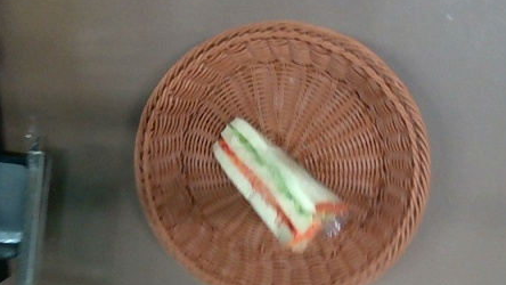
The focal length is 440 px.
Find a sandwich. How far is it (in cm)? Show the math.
Pixel: (275, 186)
Endpoints: (255, 210), (295, 162)
Size in pixels = sqrt((295 - 255)^2 + (210 - 162)^2) = 62 px
Actual size ≈ 6.1 cm
Distance = focal length * actual size / size in pixels = 440 * 6.1 / 62 = 43.3 cm
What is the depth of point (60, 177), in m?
0.528
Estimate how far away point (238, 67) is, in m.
0.451
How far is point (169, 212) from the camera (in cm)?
48.1
